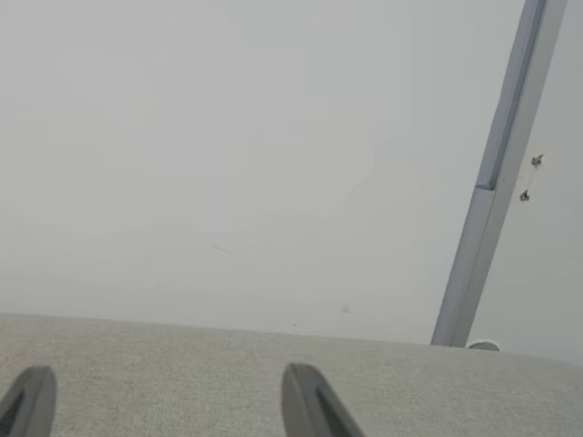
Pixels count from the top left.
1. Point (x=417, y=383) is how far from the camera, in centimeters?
Point (x=417, y=383) lies at roughly 41.9 centimeters from the camera.
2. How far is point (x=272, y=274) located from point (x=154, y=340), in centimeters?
Between point (x=272, y=274) and point (x=154, y=340), the distance is 22.7 centimeters.
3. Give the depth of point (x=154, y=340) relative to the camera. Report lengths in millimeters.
Point (x=154, y=340) lies at roughly 416 millimeters from the camera.
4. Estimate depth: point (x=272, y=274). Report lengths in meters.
In this image, the depth of point (x=272, y=274) is roughly 0.625 meters.
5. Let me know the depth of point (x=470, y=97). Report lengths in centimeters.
Point (x=470, y=97) lies at roughly 59.2 centimeters from the camera.
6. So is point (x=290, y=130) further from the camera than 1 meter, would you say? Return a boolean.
false
